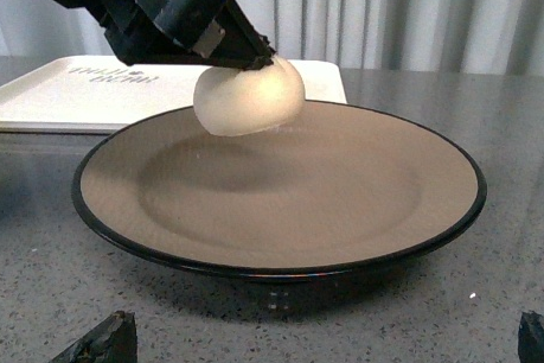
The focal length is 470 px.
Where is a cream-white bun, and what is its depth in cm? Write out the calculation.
Pixel: (237, 102)
Opposite edges: (195, 107), (303, 87)
Size in pixels = √((303 - 195)² + (107 - 87)²) = 110 px
Physical size ≈ 6.5 cm
Depth = focal length · physical size / size in pixels = 470 · 6.5 / 110 = 27.8 cm
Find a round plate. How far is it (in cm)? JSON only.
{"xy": [345, 190], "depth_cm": 29.7}
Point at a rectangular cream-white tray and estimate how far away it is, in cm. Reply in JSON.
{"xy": [77, 95], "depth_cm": 54.4}
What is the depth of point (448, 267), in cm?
26.4
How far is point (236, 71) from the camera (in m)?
0.259
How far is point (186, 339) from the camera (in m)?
0.213
